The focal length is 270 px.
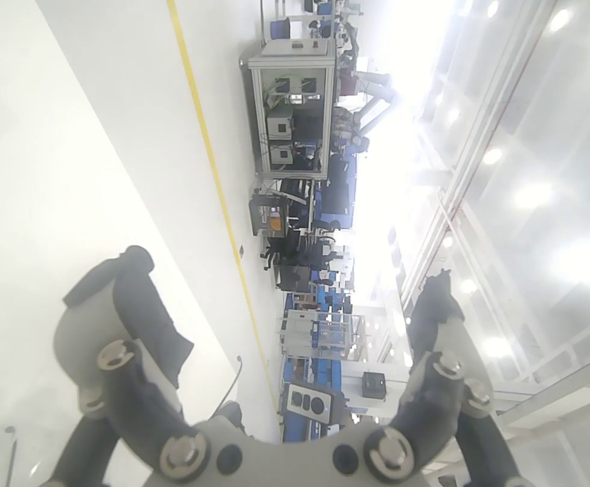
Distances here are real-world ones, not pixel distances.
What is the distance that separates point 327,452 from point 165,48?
1.945 metres

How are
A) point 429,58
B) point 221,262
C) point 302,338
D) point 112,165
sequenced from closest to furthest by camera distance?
1. point 112,165
2. point 221,262
3. point 302,338
4. point 429,58

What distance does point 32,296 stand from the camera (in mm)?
268

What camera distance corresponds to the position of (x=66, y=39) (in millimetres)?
1025

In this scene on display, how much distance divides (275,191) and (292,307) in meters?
3.116

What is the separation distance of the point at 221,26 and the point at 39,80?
8.051 ft

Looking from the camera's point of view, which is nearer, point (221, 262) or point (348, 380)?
point (221, 262)

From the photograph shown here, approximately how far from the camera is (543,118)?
163.08 inches

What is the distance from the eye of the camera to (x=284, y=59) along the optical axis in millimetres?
2675

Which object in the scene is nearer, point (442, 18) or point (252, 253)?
point (252, 253)

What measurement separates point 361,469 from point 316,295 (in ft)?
19.316

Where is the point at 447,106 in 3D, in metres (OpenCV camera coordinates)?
(3.240, -2.849, 6.050)

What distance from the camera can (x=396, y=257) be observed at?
6718 mm

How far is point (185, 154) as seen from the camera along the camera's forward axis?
1760 millimetres

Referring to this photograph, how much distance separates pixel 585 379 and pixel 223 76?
4.851m

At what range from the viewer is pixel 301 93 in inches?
114.39

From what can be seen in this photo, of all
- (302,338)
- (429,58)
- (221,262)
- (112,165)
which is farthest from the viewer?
(429,58)

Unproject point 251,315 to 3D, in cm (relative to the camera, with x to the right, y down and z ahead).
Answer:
(-56.2, 94.0, 338.1)

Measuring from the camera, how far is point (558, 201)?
12.079 feet

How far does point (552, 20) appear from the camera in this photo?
13.711 feet

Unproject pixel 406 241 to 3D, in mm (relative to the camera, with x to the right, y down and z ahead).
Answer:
(2712, -4, 6594)

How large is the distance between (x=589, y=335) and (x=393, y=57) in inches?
234.83
